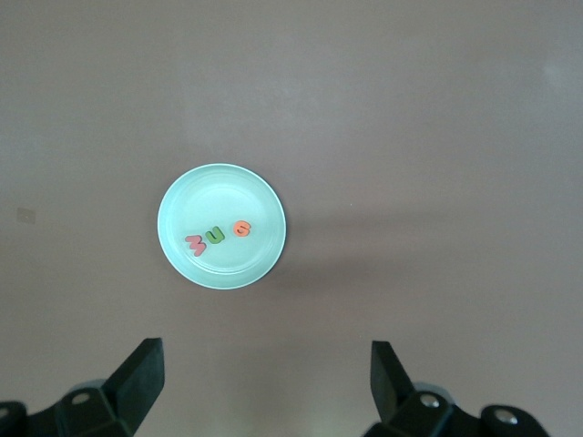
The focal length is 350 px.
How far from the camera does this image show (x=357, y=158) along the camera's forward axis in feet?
1.798

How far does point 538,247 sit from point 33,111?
32.71 inches

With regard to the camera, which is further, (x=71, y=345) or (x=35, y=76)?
(x=71, y=345)

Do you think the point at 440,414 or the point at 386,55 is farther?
the point at 386,55

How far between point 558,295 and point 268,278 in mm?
484

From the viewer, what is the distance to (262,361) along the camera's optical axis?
1.999ft

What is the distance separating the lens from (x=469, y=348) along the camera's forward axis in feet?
1.962

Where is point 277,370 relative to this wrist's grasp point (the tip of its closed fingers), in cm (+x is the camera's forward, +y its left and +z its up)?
(44.8, 1.8, -20.4)

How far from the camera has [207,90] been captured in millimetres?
533

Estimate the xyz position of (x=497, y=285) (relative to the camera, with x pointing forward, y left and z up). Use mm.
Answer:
(579, -338, -108)

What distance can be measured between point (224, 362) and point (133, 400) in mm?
528

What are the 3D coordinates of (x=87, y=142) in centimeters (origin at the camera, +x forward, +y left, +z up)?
(54.9, 32.3, 12.2)

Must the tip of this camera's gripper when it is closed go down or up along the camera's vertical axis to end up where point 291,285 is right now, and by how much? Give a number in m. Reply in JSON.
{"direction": "down", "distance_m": 0.049}

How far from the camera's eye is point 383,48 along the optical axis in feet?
1.703

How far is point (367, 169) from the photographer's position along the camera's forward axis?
0.551 metres

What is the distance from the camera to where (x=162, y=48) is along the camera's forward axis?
20.58 inches

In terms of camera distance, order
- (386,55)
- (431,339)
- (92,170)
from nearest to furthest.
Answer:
1. (386,55)
2. (92,170)
3. (431,339)

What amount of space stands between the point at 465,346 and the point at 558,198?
11.20 inches

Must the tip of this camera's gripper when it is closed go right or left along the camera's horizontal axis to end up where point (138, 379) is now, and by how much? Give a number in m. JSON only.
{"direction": "left", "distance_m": 0.045}

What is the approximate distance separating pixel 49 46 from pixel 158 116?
0.188 metres

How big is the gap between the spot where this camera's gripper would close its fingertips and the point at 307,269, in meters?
0.418

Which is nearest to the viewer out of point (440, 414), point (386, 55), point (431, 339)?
point (440, 414)

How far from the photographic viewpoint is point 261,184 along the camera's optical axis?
0.540 metres

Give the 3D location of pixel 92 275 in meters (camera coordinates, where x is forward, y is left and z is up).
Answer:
(0.588, 0.338, -0.093)

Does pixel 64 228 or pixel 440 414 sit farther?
pixel 64 228

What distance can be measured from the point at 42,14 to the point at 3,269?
412mm

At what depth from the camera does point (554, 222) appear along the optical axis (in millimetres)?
560
